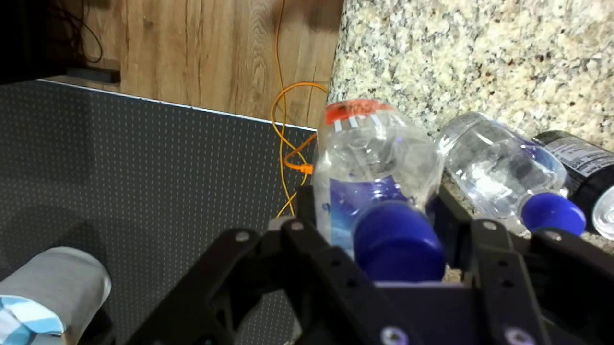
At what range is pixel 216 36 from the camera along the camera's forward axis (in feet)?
3.871

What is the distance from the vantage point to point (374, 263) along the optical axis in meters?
0.124

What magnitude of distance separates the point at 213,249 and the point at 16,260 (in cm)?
201.0

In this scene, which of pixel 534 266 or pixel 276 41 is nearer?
pixel 534 266

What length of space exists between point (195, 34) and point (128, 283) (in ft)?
3.763

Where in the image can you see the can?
(582, 163)

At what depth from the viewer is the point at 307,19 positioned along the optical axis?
114.6 cm

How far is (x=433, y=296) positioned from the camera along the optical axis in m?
0.093

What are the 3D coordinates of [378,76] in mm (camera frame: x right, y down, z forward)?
(72, -101, 365)

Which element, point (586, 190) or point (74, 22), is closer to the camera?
point (586, 190)

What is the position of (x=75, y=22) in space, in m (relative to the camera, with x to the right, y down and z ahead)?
(-0.795, -0.514, 1.198)

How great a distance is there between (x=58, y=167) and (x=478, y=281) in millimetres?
1682

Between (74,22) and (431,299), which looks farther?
(74,22)

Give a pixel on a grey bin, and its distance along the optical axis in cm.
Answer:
(66, 282), 139.4 cm

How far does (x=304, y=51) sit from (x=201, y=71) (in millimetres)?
368

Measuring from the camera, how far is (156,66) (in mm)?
1233

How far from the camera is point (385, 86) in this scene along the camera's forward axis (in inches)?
14.49

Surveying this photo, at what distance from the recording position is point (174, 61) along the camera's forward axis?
4.007 feet

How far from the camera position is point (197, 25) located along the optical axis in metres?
1.171
